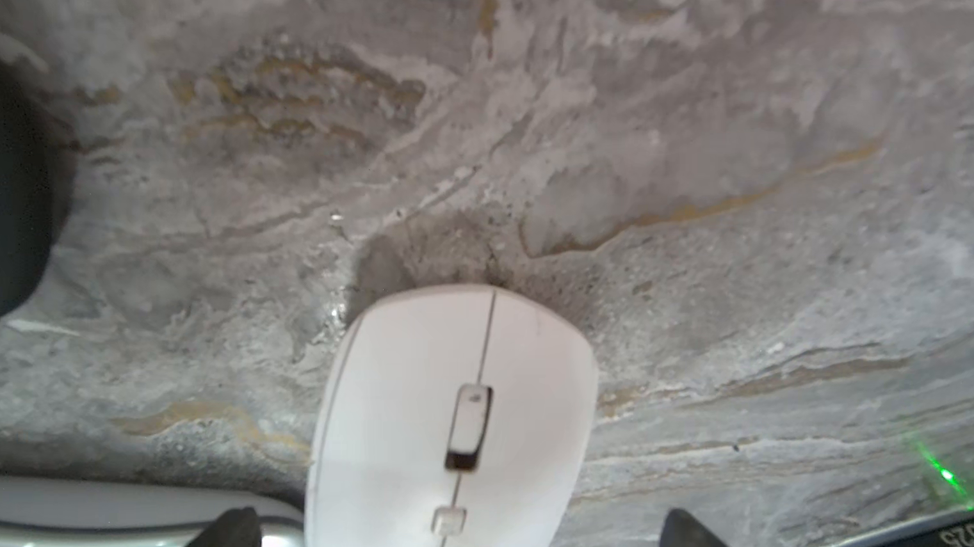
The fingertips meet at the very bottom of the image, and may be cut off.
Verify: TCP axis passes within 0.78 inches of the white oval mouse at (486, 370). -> No
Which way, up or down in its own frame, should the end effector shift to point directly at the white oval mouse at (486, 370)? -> Up
